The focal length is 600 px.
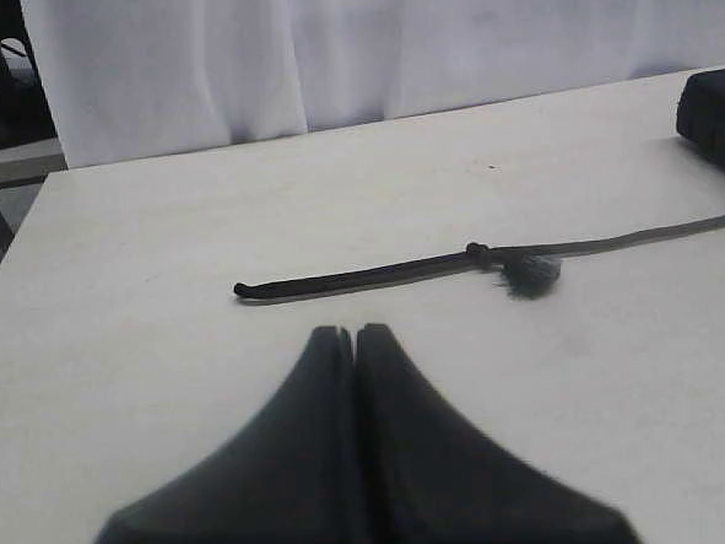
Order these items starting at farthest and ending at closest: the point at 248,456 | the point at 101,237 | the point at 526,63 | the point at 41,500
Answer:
1. the point at 526,63
2. the point at 101,237
3. the point at 41,500
4. the point at 248,456

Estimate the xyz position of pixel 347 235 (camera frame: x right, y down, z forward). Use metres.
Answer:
(-0.012, -0.030, 0.486)

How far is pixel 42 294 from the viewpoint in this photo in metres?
0.456

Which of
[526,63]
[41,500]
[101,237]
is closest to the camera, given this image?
[41,500]

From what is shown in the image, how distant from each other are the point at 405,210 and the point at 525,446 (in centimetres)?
24.2

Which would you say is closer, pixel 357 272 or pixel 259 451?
pixel 259 451

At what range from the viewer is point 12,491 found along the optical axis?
0.318 metres

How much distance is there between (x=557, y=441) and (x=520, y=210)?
0.223 meters

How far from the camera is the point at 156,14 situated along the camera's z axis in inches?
22.15

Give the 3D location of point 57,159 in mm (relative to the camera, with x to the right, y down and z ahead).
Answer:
(-330, -122, 646)

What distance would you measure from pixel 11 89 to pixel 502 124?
0.563 m

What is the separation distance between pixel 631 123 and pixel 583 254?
0.235 meters

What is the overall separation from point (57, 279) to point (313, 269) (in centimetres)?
20.1

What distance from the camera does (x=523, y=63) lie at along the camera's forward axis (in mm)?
670

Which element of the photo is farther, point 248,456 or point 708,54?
point 708,54

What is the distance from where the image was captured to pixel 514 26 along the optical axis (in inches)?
25.35

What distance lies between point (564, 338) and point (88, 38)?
1.644 feet

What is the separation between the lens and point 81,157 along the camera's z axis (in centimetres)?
63.1

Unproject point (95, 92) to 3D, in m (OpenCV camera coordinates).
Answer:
(-0.267, -0.179, 0.594)

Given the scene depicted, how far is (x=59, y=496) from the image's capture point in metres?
0.314

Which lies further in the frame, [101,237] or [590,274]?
[101,237]

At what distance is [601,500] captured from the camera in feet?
0.944

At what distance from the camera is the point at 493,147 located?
586mm
